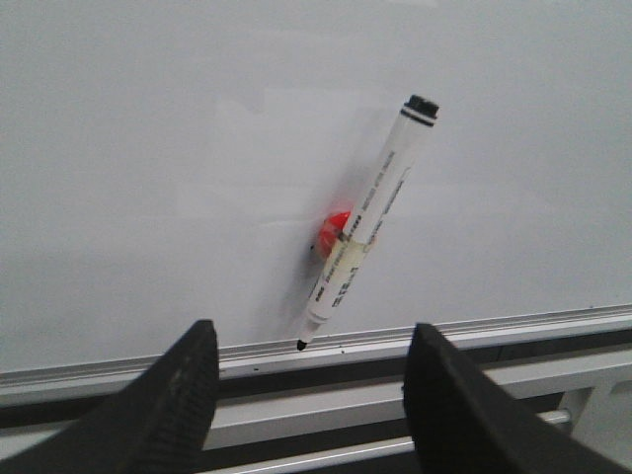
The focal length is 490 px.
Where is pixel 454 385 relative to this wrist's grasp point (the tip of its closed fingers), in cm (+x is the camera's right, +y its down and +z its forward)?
(2.4, -0.4, -3.1)

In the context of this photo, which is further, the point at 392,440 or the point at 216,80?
the point at 392,440

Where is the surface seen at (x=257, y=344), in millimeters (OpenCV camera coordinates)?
(-33, 69, 267)

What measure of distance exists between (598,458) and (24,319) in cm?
23.2

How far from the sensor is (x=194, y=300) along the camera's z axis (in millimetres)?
242

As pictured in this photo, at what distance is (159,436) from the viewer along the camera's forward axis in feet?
0.230

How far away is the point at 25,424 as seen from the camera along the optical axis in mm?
264

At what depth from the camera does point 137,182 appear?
0.678ft

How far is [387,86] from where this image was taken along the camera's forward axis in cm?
21.7

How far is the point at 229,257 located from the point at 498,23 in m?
0.162

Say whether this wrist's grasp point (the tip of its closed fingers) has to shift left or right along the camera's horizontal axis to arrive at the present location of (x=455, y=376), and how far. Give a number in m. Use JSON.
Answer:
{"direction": "right", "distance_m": 0.025}

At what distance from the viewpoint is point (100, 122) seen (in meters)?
0.192

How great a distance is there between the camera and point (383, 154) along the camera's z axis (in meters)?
0.208

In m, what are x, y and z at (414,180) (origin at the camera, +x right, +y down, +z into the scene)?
(0.049, -0.019, 0.244)

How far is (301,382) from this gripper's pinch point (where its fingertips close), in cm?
19.8

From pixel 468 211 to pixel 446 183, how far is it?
0.079ft

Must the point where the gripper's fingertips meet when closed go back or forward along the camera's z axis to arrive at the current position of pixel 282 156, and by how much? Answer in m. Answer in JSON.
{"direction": "forward", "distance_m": 0.103}

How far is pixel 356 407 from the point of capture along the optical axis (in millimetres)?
306

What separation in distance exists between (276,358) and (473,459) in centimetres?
20.6

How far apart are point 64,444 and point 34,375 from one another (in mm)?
208

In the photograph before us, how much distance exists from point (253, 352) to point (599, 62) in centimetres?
23.1

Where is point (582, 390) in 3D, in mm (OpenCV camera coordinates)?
(203, 132, 376)

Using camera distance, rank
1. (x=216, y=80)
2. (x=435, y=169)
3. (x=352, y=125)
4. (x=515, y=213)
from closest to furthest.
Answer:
1. (x=216, y=80)
2. (x=352, y=125)
3. (x=435, y=169)
4. (x=515, y=213)

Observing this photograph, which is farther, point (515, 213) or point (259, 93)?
point (515, 213)

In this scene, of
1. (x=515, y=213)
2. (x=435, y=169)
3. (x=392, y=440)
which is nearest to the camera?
(x=435, y=169)

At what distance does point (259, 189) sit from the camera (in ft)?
0.733

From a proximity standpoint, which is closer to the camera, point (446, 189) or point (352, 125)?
point (352, 125)
